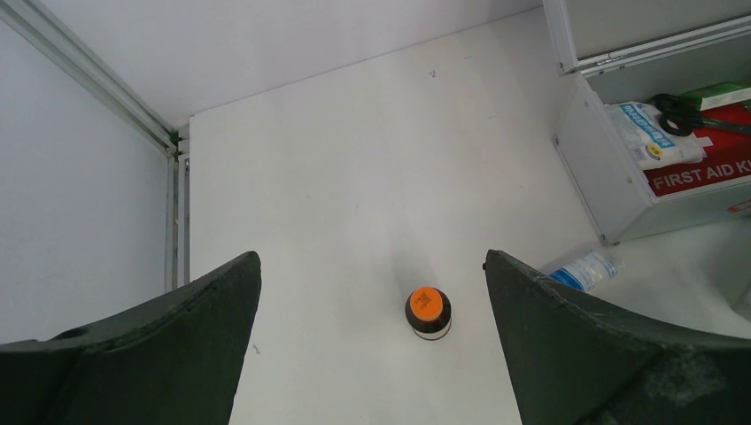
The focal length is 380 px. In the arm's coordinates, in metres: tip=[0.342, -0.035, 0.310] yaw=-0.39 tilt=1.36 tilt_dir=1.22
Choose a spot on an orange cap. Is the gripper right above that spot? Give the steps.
Orange cap: at (426, 303)
Where the gripper would land: (427, 354)
Error right in the image ≈ 0.009 m
Error up in the image ≈ 0.032 m
Image right, in the arm's axes = (cos(yaw), sin(yaw)) = (cos(-0.39), sin(-0.39)) = (0.925, -0.380)
Image up, in the arm's axes = (-sin(yaw), cos(yaw)) = (0.380, 0.925)
Move = error right * image right + error up * image up = 0.009 * (0.925, -0.380) + 0.032 * (0.380, 0.925) = (0.020, 0.026) m
Target = tip + move = (0.342, -0.035) + (0.020, 0.026) = (0.362, -0.009) m
Distance to move = sqrt(0.020^2 + 0.026^2) = 0.033 m
Lined up (within 0.02 m)? 0.033 >= 0.02, so no
